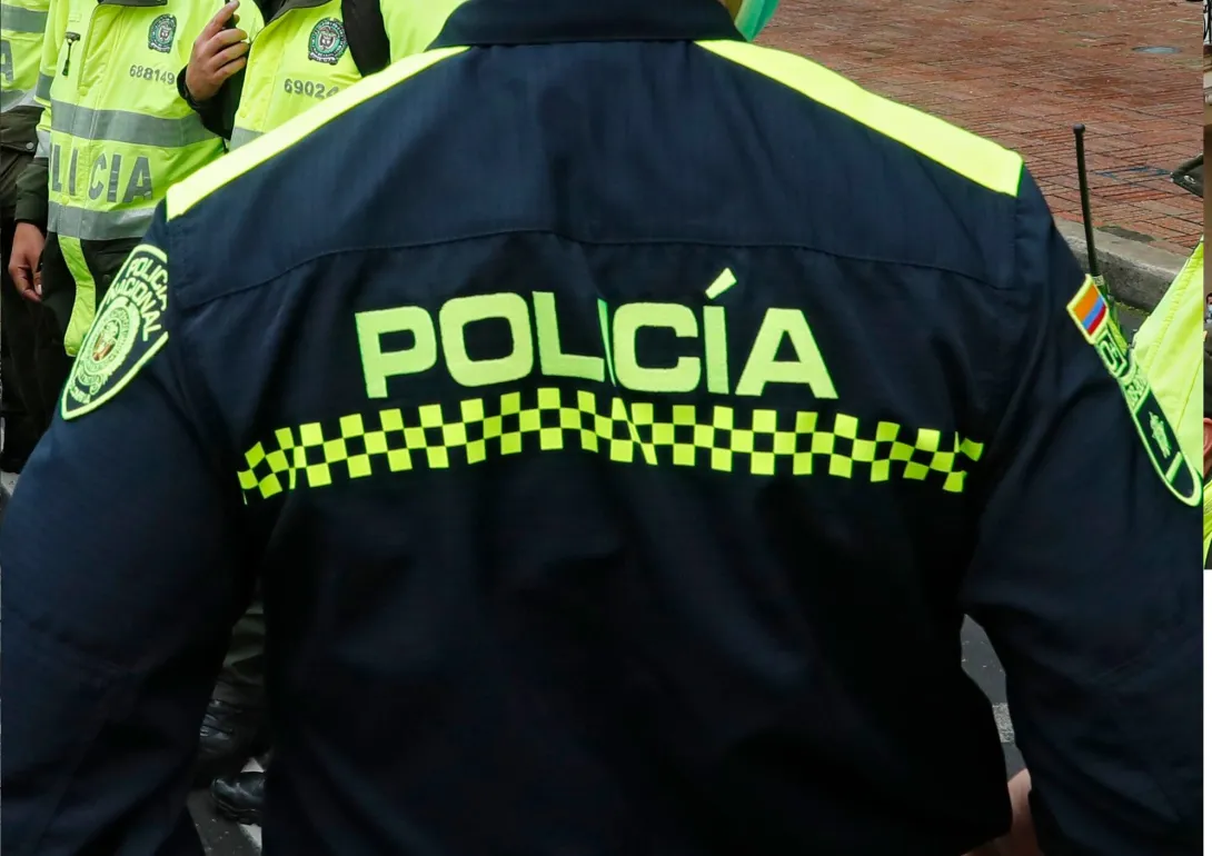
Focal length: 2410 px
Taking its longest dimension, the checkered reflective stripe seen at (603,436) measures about 40 cm.
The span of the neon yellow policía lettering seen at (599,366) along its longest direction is 26 cm.
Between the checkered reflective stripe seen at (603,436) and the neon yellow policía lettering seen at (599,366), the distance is 4 cm.
